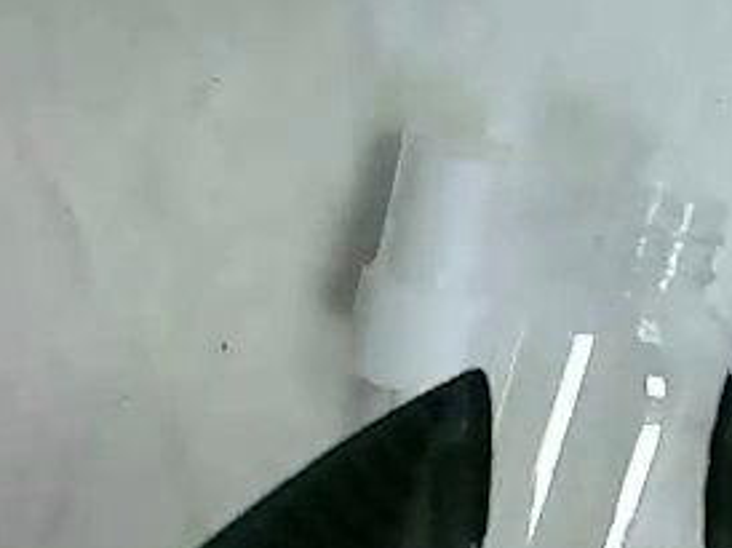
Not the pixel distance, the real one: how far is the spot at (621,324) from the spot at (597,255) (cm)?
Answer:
Roughly 1.4 cm
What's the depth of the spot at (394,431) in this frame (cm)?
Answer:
Roughly 12.8 cm
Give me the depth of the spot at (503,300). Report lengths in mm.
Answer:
Roughly 219 mm
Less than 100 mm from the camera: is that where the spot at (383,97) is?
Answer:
No
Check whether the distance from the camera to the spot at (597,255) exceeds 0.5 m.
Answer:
No
